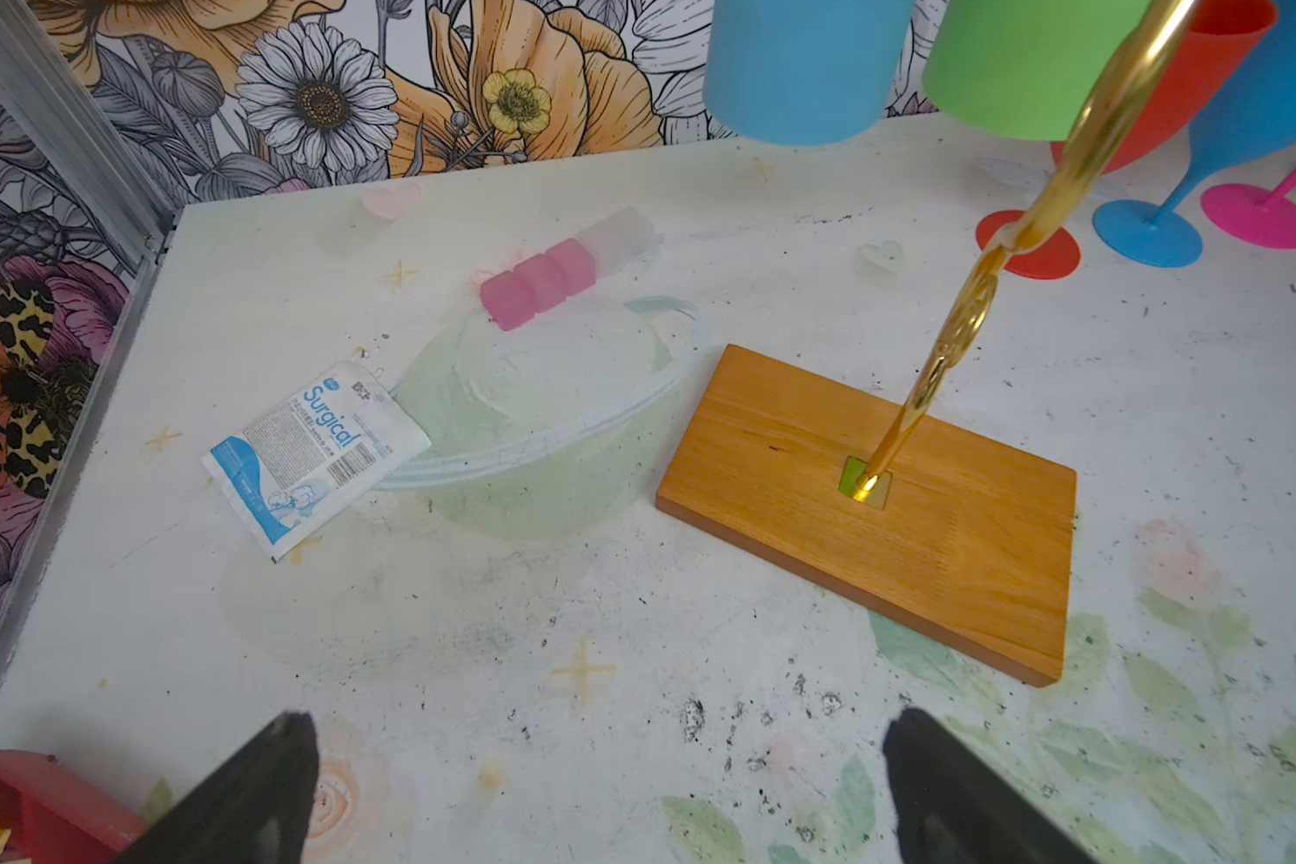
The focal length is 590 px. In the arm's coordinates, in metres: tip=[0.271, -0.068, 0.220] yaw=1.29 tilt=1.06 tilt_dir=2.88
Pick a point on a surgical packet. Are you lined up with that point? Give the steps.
Surgical packet: at (317, 452)
Spot straight below the gripper: (625, 805)
Error right in the image ≈ -0.194 m
Error up in the image ≈ 0.182 m
Image right, in the arm's axes = (cos(yaw), sin(yaw)) = (cos(1.29), sin(1.29)) = (0.277, 0.961)
Image up, in the arm's axes = (-sin(yaw), cos(yaw)) = (-0.961, 0.277)
Move = error right × image right + error up × image up = -0.194 × (0.277, 0.961) + 0.182 × (-0.961, 0.277) = (-0.229, -0.136) m
New position = tip + move = (0.271, -0.068) + (-0.229, -0.136) = (0.042, -0.204) m
Length of the move = √((-0.229)² + (-0.136)²) = 0.266 m
Lined up (within 0.02 m)? 0.266 ≥ 0.02, so no
